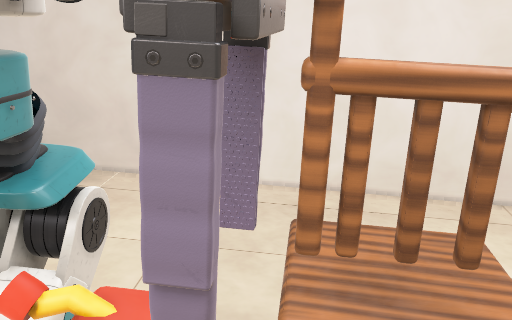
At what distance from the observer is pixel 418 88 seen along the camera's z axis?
0.63 m

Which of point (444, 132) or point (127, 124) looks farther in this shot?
point (127, 124)

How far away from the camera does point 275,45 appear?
107.39 inches

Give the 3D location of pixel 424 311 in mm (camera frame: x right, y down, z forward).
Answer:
(304, 273, 849)

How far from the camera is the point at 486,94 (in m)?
0.62

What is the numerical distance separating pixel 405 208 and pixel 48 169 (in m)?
0.58

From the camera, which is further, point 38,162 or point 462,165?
point 462,165

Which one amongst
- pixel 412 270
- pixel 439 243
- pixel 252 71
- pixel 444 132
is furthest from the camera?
pixel 444 132

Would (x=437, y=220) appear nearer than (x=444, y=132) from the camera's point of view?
Yes

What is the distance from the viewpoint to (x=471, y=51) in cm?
260.6

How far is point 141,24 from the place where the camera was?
0.461 ft

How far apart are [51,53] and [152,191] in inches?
121.55

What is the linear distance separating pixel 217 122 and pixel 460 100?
563 mm

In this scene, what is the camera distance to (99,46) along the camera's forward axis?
9.376ft

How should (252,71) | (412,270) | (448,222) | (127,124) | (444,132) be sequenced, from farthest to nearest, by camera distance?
(127,124) > (444,132) > (448,222) > (412,270) > (252,71)

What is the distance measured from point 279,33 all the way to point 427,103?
7.115ft

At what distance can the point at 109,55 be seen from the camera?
2.87 metres

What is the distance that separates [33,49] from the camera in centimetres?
291.5

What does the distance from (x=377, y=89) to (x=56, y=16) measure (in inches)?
106.49

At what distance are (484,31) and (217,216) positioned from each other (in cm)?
281.0

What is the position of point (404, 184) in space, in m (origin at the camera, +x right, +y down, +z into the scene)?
(0.217, 0.036, 0.688)

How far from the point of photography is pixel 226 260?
2.03 meters

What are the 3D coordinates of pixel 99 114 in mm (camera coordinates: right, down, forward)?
(-992, -288, 2982)
